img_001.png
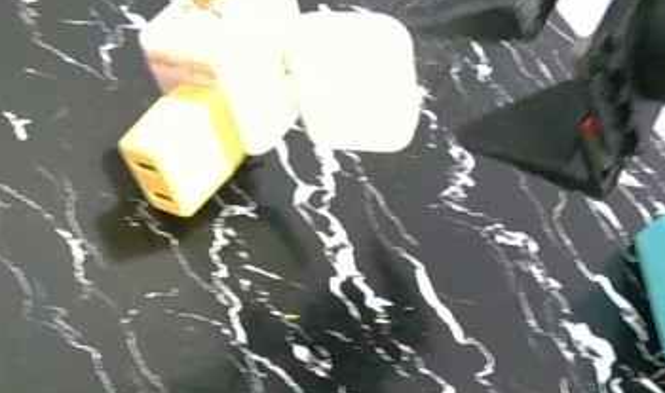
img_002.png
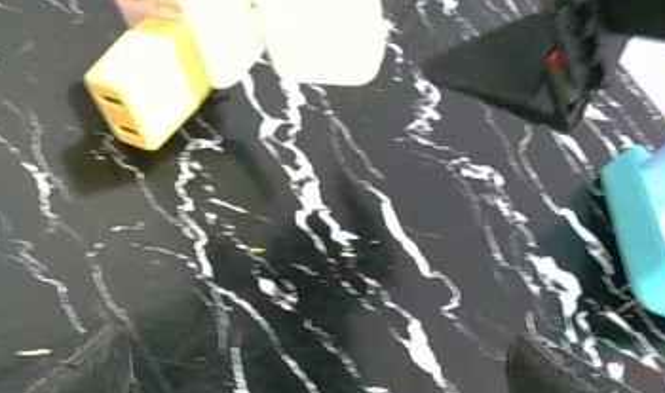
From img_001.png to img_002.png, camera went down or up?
Down
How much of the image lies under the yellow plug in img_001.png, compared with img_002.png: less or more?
Less
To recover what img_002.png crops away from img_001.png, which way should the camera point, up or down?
Up
